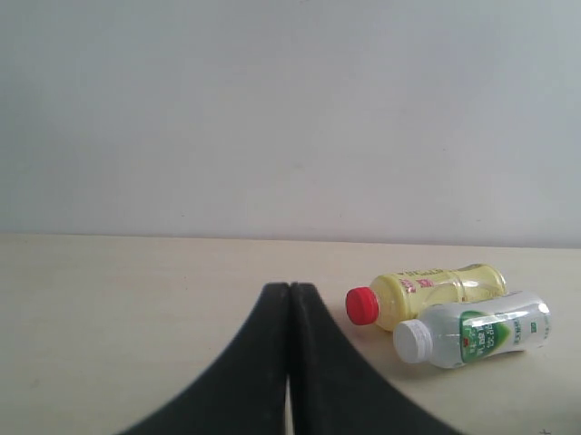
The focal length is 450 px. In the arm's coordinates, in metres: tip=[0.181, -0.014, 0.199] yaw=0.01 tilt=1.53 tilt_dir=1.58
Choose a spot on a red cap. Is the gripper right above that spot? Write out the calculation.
Red cap: pixel (361, 305)
Where the gripper would land: below the picture
Error right in the picture: about 0.099 m
Error up in the picture: about 0.309 m
Picture right, in the arm's axes = (cos(yaw), sin(yaw)) = (cos(0.01), sin(0.01)) = (1.000, 0.010)
Picture up, in the arm's axes = (-sin(yaw), cos(yaw)) = (-0.010, 1.000)
Move = error right * picture right + error up * picture up = 0.099 * (1.000, 0.010) + 0.309 * (-0.010, 1.000) = (0.096, 0.310) m
Goal = tip + move = (0.181, -0.014) + (0.096, 0.310) = (0.277, 0.296) m
Distance to move = sqrt(0.096^2 + 0.310^2) = 0.325 m
Lined up (within 0.02 m)? 0.325 >= 0.02, so no
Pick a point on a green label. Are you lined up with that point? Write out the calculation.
Green label: pixel (485, 331)
Where the gripper would land: below the picture
Error right in the picture: about 0.213 m
Error up in the picture: about 0.263 m
Picture right, in the arm's axes = (cos(yaw), sin(yaw)) = (cos(0.01), sin(0.01)) = (1.000, 0.010)
Picture up, in the arm's axes = (-sin(yaw), cos(yaw)) = (-0.010, 1.000)
Move = error right * picture right + error up * picture up = 0.213 * (1.000, 0.010) + 0.263 * (-0.010, 1.000) = (0.210, 0.265) m
Goal = tip + move = (0.181, -0.014) + (0.210, 0.265) = (0.391, 0.251) m
Distance to move = sqrt(0.210^2 + 0.265^2) = 0.338 m
Lined up (within 0.02 m)? 0.338 >= 0.02, so no
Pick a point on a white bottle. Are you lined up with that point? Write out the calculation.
White bottle: pixel (450, 335)
Where the gripper would land: below the picture
Error right in the picture: about 0.175 m
Error up in the picture: about 0.252 m
Picture right, in the arm's axes = (cos(yaw), sin(yaw)) = (cos(0.01), sin(0.01)) = (1.000, 0.010)
Picture up, in the arm's axes = (-sin(yaw), cos(yaw)) = (-0.010, 1.000)
Move = error right * picture right + error up * picture up = 0.175 * (1.000, 0.010) + 0.252 * (-0.010, 1.000) = (0.172, 0.254) m
Goal = tip + move = (0.181, -0.014) + (0.172, 0.254) = (0.353, 0.240) m
Distance to move = sqrt(0.172^2 + 0.254^2) = 0.307 m
Lined up (within 0.02 m)? 0.307 >= 0.02, so no
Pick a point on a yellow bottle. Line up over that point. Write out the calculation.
Yellow bottle: pixel (394, 299)
Where the gripper would land: below the picture
Error right in the picture: about 0.133 m
Error up in the picture: about 0.310 m
Picture right, in the arm's axes = (cos(yaw), sin(yaw)) = (cos(0.01), sin(0.01)) = (1.000, 0.010)
Picture up, in the arm's axes = (-sin(yaw), cos(yaw)) = (-0.010, 1.000)
Move = error right * picture right + error up * picture up = 0.133 * (1.000, 0.010) + 0.310 * (-0.010, 1.000) = (0.130, 0.311) m
Goal = tip + move = (0.181, -0.014) + (0.130, 0.311) = (0.311, 0.297) m
Distance to move = sqrt(0.130^2 + 0.311^2) = 0.337 m
Lined up already (within 0.02 m)? 0.337 >= 0.02, so no
